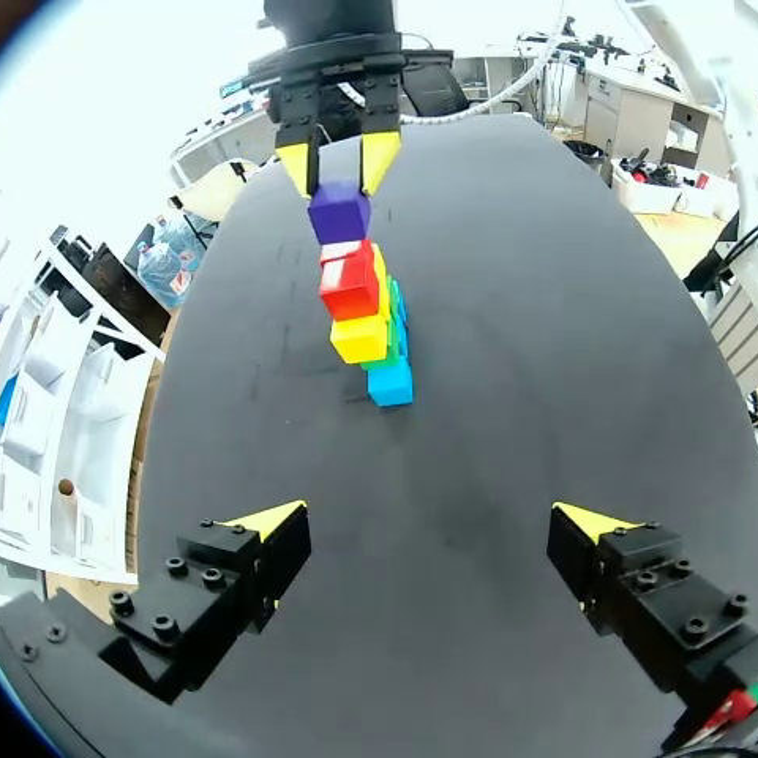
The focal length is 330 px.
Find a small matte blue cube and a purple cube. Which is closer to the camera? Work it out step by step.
Small matte blue cube: pixel (389, 386), depth ≈ 25.6 cm
Purple cube: pixel (340, 209), depth ≈ 16.2 cm
Depths: 16.2 < 25.6
Closer to the camera: purple cube
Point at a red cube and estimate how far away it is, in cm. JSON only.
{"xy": [351, 291], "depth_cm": 19.1}
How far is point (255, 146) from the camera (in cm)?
218.9
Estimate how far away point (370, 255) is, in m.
0.21
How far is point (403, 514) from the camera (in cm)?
23.8
